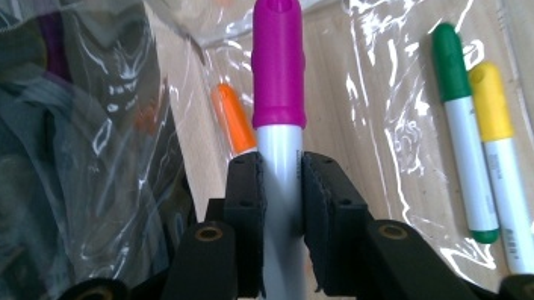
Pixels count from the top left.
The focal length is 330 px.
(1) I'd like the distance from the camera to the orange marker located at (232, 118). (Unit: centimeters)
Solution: 21.1 centimeters
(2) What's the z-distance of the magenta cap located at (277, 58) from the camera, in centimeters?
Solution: 10.5 centimeters
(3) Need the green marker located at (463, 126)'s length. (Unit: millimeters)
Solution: 133 millimeters
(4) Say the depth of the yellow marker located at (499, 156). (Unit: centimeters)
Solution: 19.1 centimeters
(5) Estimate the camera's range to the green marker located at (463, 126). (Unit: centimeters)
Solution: 19.4 centimeters
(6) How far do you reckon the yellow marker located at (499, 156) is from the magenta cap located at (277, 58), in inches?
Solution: 6.5 inches
